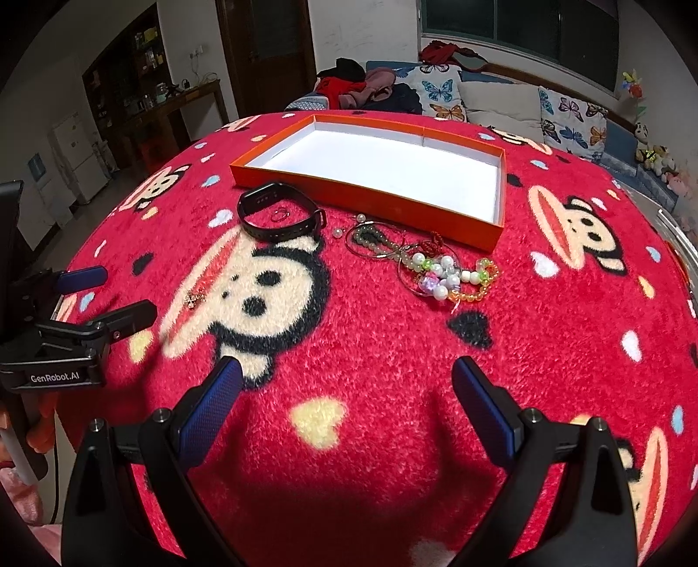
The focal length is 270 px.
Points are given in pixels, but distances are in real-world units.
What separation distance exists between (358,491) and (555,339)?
16.3cm

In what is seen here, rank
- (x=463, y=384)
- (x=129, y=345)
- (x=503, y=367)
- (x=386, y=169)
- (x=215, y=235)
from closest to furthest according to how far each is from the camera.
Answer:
1. (x=463, y=384)
2. (x=503, y=367)
3. (x=129, y=345)
4. (x=215, y=235)
5. (x=386, y=169)

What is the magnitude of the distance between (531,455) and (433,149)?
1.230ft

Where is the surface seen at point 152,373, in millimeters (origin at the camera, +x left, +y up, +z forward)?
(146, -66, 151)

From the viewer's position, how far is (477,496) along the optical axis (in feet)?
0.313

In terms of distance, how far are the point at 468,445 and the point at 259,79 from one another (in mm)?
2772

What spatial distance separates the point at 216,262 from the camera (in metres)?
0.218

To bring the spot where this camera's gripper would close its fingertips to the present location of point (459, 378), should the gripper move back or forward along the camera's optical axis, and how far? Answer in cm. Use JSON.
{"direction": "back", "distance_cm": 2.4}

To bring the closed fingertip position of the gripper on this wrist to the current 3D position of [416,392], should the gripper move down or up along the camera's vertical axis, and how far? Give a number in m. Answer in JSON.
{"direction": "down", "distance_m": 0.024}

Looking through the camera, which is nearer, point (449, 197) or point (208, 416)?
point (208, 416)

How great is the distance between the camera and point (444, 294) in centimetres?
16.5

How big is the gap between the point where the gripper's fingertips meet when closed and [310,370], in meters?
0.036

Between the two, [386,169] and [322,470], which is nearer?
[322,470]

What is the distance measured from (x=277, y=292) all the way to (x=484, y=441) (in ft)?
0.532

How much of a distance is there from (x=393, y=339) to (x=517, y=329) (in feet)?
0.299

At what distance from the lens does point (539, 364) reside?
13.8 cm

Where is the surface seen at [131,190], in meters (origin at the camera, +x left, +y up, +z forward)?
(2.531, 1.089, 2.185)

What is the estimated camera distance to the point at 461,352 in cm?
15.1

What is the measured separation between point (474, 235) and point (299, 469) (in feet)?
0.681

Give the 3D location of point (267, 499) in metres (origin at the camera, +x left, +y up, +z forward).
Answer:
(0.044, -0.114, 0.103)

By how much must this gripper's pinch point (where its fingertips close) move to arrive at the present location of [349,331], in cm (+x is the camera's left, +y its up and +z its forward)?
(0.1, 0.7, 3.8)

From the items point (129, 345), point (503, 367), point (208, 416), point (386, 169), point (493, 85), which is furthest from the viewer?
point (493, 85)

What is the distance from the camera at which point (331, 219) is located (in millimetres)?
243

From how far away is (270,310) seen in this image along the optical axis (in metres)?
0.181

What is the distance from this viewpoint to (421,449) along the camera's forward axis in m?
0.118

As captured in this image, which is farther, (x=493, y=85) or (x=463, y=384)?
(x=493, y=85)

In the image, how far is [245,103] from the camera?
200.4 centimetres
